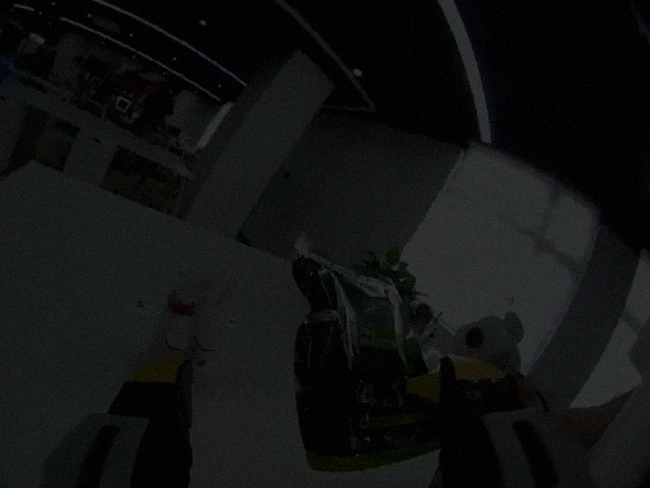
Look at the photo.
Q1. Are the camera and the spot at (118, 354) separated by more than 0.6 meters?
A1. no

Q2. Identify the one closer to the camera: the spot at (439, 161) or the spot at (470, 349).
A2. the spot at (470, 349)

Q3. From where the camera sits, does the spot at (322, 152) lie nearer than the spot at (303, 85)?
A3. no

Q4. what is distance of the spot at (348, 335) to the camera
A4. around 0.11 meters

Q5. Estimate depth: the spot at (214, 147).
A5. around 2.52 meters

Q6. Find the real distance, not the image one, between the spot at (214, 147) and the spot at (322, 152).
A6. around 1.50 meters

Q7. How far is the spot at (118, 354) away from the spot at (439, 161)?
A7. around 2.91 meters

